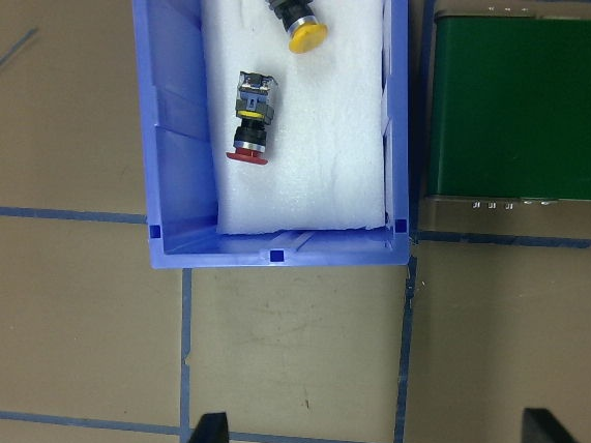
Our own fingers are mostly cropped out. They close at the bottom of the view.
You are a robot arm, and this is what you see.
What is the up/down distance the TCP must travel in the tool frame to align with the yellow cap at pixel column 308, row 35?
up 22.0 cm
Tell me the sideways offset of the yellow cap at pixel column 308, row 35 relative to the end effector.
left 3.5 cm
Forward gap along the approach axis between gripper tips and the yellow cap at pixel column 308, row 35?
~29.2 cm
